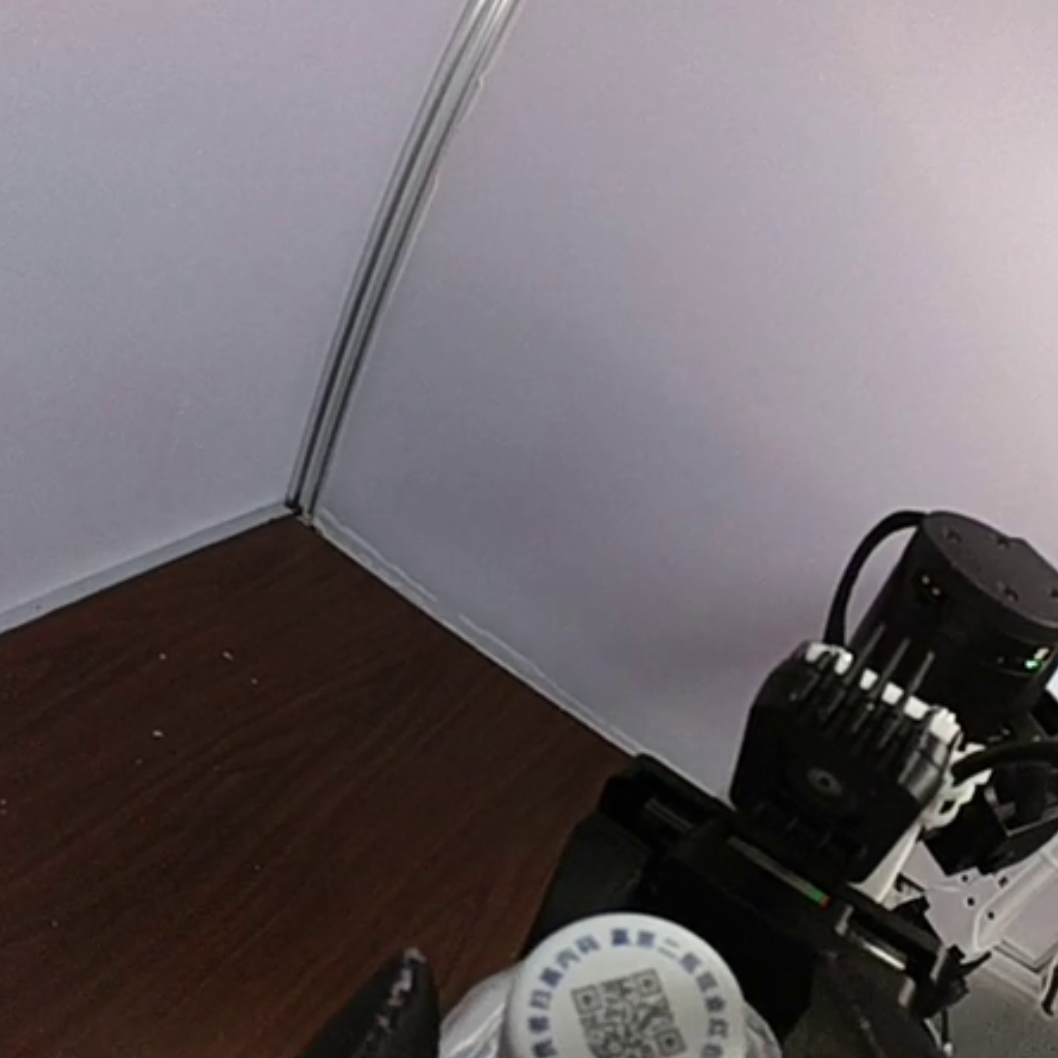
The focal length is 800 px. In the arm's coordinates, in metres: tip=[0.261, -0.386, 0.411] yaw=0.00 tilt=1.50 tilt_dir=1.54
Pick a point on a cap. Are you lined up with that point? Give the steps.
Cap: at (624, 1023)
Where the gripper would land, going straight down: (623, 995)
Gap right in the image ≈ -0.004 m
Gap up in the image ≈ -0.010 m
Image right, in the arm's axes = (cos(yaw), sin(yaw)) = (cos(0.00), sin(0.00)) = (1.000, 0.000)
Image up, in the arm's axes = (-sin(yaw), cos(yaw)) = (0.000, 1.000)
Move = gap right * image right + gap up * image up = -0.004 * (1.000, 0.000) + (-0.010) * (0.000, 1.000) = (-0.004, -0.010) m
Target = tip + move = (0.261, -0.386) + (-0.004, -0.010) = (0.257, -0.396) m
Length of the move = sqrt((-0.004)^2 + (-0.010)^2) = 0.011 m
Lined up (within 0.02 m)? 0.011 < 0.02, so yes
